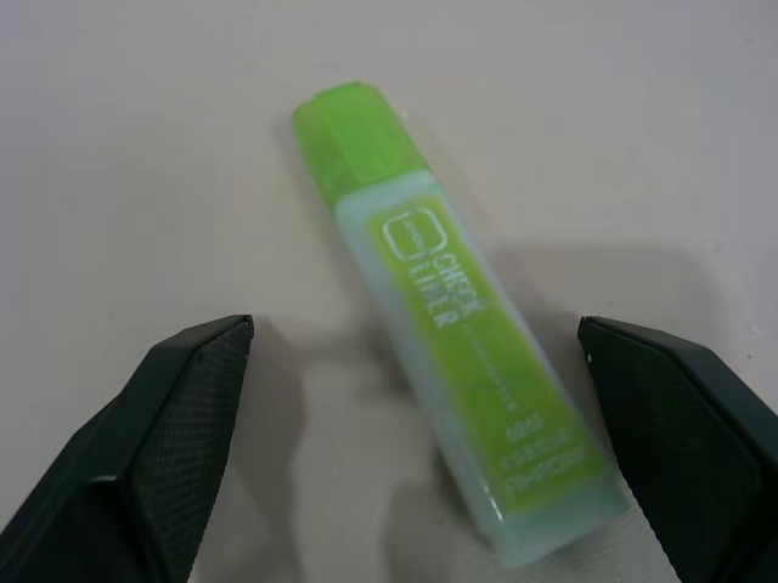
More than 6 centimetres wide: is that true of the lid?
Nope.
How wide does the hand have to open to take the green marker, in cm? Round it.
2 centimetres.
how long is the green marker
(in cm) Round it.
10 centimetres.
